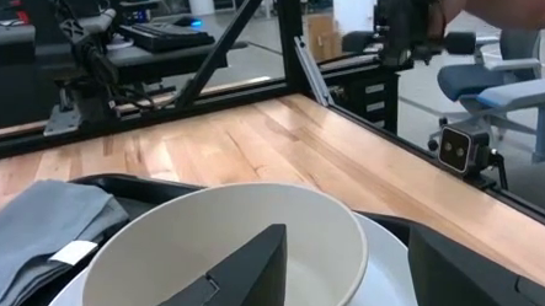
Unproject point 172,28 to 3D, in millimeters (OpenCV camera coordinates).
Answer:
(-260, -328, 1101)

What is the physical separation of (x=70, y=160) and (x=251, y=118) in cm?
27.6

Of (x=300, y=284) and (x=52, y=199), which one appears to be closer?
(x=300, y=284)

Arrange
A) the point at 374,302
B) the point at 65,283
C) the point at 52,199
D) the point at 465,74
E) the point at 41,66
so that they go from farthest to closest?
the point at 465,74 > the point at 41,66 > the point at 52,199 > the point at 65,283 > the point at 374,302

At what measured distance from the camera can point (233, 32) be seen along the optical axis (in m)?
0.706

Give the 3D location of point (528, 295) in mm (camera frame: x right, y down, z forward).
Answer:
(43, 24, 61)

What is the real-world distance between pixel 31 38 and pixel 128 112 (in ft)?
1.178

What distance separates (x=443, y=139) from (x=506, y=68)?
174.4cm

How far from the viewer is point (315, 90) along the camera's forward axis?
2.341 feet

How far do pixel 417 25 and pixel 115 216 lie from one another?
1.319 feet

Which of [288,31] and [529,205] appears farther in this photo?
[288,31]

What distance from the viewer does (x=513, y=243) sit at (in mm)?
319

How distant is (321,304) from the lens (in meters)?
0.283

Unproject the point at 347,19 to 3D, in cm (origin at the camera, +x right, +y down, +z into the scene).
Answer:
(68.6, -120.8, 360.1)

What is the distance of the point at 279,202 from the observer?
334 millimetres

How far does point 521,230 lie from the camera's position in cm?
33.2

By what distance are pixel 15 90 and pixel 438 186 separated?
262.0 centimetres

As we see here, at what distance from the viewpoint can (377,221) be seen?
35.8cm

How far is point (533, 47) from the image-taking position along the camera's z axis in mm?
1879

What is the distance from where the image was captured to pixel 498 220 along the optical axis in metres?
0.350

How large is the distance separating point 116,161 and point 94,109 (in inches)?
5.96

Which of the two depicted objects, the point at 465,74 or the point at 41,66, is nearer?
the point at 41,66

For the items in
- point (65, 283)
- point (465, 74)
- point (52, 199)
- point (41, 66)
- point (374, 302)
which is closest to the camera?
point (374, 302)
